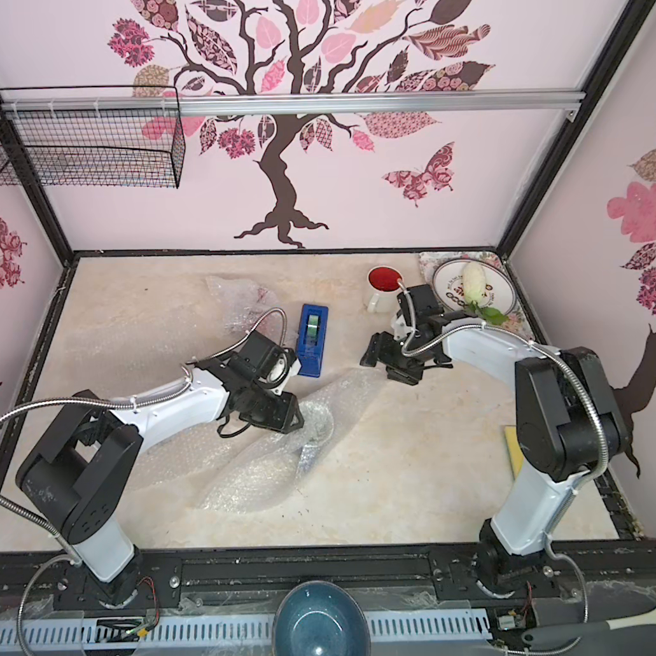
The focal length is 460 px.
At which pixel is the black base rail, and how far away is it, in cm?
(624, 586), 74.5 cm
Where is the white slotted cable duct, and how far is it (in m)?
(233, 628), 0.714 m
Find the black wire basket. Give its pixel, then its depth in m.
(121, 148), 0.806 m
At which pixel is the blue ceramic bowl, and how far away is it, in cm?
(315, 618), 71.0 cm
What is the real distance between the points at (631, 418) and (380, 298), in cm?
51.1
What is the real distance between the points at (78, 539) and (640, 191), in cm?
103.0
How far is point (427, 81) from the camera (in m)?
0.941
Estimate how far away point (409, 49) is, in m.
0.886
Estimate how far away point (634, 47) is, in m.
0.841
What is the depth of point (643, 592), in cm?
73.8
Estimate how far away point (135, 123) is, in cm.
94.1
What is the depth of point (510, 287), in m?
1.126
